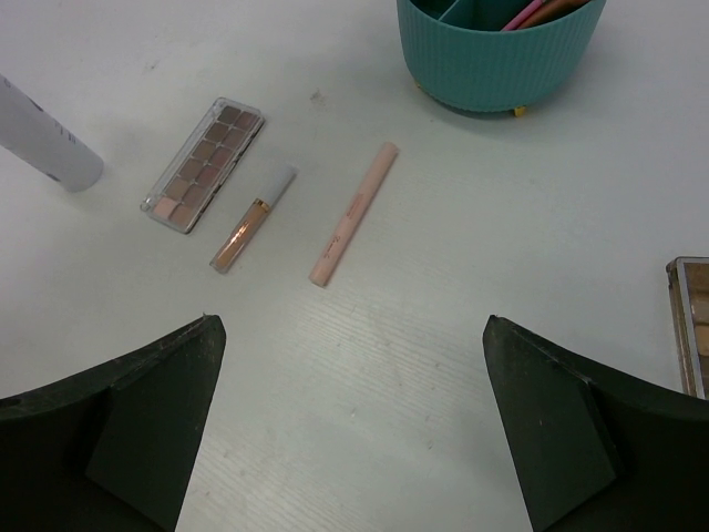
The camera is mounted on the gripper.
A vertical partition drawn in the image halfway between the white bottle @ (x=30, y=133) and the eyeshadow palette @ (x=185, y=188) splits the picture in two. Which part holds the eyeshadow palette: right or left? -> right
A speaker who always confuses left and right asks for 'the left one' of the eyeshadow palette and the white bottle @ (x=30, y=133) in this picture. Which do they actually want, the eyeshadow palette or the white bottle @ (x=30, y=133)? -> the eyeshadow palette
